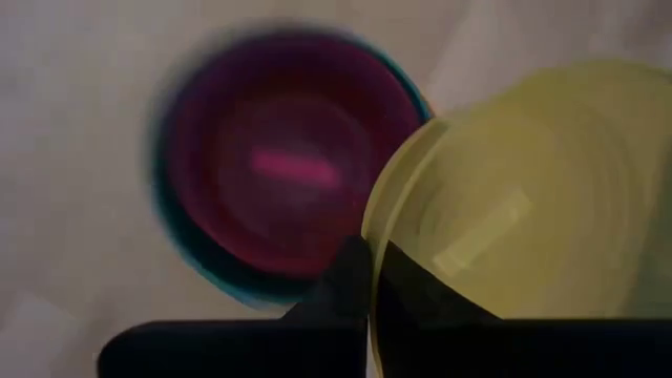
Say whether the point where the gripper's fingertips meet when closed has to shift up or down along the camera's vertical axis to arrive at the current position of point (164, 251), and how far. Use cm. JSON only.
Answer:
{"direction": "down", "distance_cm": 2.3}

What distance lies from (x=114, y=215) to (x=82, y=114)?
0.080m

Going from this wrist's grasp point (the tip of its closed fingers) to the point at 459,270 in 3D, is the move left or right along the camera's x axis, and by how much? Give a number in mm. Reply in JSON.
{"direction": "right", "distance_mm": 37}

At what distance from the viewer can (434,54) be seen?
31.8 centimetres

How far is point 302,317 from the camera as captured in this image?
0.190 feet

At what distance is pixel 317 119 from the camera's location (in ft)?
0.674

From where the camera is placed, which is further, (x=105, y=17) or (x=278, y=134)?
(x=105, y=17)

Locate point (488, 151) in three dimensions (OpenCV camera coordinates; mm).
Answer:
(58, -16, 131)

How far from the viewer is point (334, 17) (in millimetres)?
305

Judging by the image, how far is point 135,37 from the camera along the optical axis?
0.267m

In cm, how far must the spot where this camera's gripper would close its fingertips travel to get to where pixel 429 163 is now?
4.1

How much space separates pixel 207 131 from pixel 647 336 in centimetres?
19.4

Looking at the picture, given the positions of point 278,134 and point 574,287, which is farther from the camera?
point 278,134

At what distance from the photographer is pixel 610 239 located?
145 millimetres

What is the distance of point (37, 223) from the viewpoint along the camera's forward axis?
230mm

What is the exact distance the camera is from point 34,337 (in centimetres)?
21.8

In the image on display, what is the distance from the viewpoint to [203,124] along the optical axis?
18.9 centimetres

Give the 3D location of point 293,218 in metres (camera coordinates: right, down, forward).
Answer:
(-0.026, 0.015, 0.199)

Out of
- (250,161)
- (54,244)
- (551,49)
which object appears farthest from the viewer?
(551,49)

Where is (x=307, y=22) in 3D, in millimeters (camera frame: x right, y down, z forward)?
(-28, -150, 298)

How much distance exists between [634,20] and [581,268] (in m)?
0.401

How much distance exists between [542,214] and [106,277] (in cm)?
26.6

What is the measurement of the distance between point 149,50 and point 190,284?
18.5 cm

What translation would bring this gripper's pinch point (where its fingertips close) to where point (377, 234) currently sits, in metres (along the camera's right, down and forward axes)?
(0.002, -0.006, -0.005)

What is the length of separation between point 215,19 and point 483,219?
26.8cm

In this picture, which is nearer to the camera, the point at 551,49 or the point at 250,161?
the point at 250,161

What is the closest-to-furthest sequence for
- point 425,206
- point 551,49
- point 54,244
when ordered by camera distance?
point 425,206 → point 54,244 → point 551,49
